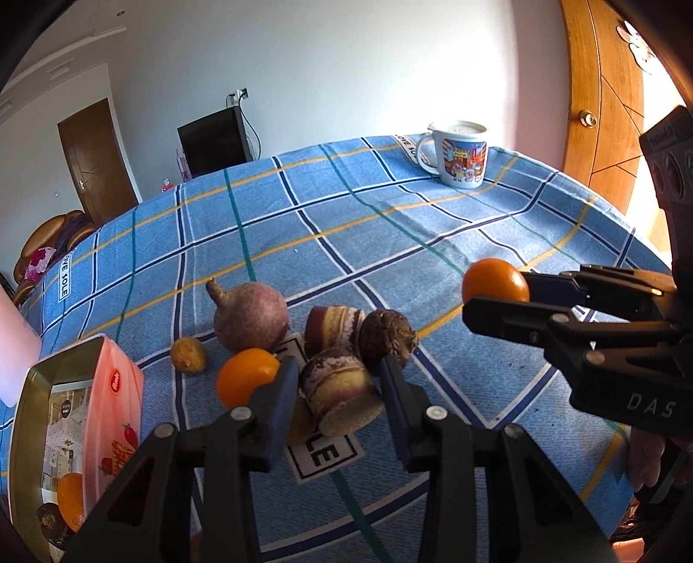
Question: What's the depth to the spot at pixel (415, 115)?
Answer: 35.6 inches

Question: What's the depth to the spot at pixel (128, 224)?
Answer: 11.3 inches

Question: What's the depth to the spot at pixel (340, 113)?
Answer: 42.0 inches

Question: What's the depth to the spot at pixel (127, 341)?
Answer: 7.3 inches

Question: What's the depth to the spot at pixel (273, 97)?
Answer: 45.3 inches

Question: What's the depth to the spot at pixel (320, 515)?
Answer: 3.7 inches

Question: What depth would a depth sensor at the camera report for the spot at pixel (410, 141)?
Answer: 16.2 inches

